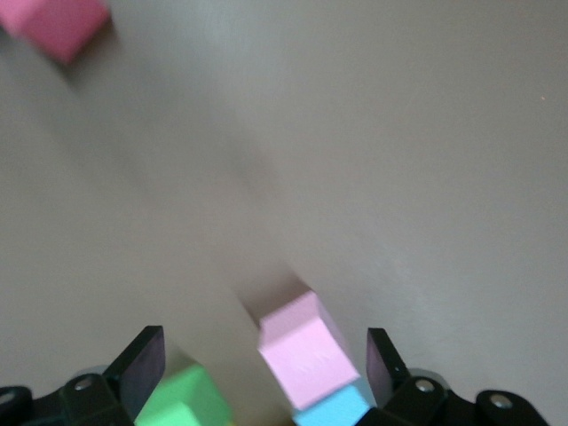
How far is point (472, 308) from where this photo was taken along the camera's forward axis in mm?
340

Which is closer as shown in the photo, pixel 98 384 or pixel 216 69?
pixel 98 384

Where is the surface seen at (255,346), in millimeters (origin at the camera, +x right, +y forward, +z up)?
(-32, 343, -130)

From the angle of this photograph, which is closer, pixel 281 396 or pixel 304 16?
pixel 304 16

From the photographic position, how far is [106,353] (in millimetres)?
341

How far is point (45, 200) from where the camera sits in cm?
31.9

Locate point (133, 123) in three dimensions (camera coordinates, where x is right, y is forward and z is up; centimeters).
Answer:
(-13.9, 31.0, 8.4)

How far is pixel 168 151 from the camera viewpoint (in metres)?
0.314

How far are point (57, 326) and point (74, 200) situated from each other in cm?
12.8

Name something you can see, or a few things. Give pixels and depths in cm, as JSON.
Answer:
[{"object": "pink cube", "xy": [306, 351], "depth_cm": 27.5}]

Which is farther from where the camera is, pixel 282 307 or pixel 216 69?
pixel 282 307

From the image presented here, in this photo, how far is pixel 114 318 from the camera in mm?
336

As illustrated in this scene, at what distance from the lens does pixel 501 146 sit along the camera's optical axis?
319mm

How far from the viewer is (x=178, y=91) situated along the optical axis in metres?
0.307

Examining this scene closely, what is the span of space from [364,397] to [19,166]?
15.80 inches

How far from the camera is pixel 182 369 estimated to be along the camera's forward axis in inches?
13.57

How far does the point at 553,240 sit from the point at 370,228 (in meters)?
0.180

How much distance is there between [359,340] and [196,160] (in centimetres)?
23.6
